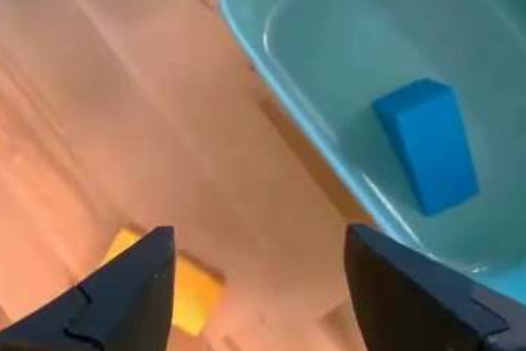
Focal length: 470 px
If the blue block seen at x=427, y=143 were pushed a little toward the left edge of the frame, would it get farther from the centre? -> no
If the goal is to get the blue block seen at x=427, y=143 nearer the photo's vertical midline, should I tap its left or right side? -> right
